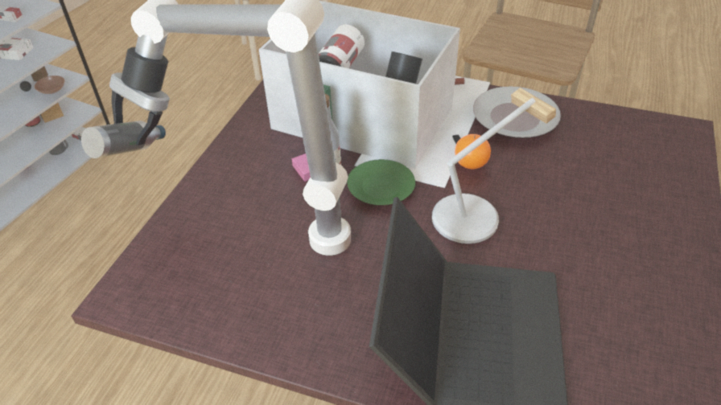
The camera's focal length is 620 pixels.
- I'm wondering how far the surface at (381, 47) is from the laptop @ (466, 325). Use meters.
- 0.77 meters
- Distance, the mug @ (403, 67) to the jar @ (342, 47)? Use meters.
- 0.17 meters
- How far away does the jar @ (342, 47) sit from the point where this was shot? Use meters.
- 1.44 meters
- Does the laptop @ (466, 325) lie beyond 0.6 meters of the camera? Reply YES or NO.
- YES
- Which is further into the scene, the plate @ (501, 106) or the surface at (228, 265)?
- The plate @ (501, 106)
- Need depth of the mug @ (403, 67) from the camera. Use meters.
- 1.37 meters
